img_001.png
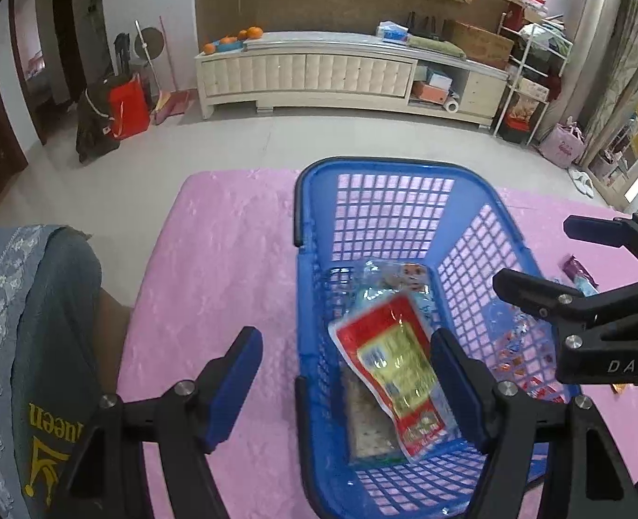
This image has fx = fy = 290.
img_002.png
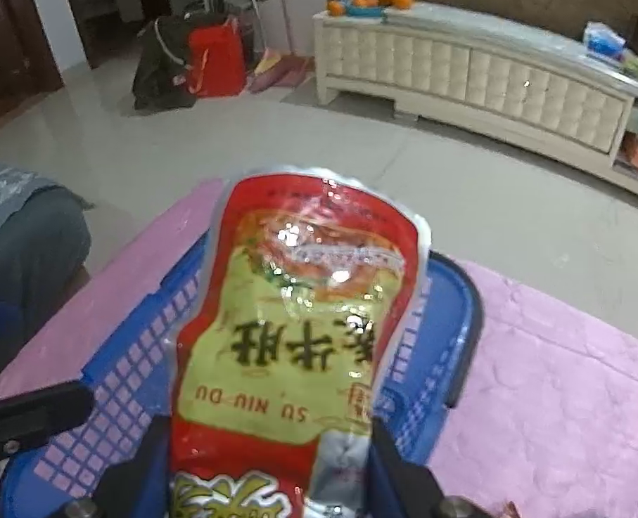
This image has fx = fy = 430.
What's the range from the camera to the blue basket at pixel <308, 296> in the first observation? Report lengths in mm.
It's roughly 158 millimetres from the lens.
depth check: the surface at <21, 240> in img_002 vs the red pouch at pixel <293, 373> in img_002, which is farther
That's the surface at <21, 240> in img_002.
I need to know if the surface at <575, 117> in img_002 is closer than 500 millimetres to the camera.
no
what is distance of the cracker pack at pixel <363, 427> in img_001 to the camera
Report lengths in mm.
Close to 203 millimetres.
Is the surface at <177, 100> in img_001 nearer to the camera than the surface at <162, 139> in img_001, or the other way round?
That's the surface at <162, 139> in img_001.
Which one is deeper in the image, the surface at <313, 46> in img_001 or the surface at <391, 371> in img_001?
The surface at <313, 46> in img_001 is the more distant one.
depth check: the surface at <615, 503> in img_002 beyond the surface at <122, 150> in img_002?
no
